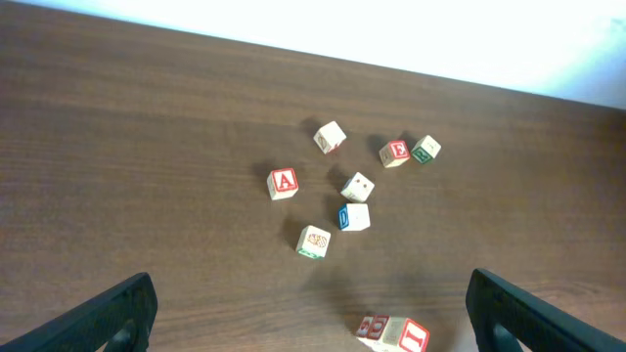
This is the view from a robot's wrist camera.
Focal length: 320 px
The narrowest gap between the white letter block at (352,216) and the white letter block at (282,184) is 6.7 centimetres.
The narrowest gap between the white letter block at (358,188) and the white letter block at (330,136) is 4.9 centimetres.
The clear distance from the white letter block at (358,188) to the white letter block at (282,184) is 6.7 centimetres.
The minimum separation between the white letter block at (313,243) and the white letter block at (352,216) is 3.0 centimetres.
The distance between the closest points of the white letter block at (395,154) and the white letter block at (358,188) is 6.2 centimetres.
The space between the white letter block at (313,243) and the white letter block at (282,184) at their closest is 4.6 centimetres.
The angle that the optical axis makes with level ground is 60°.
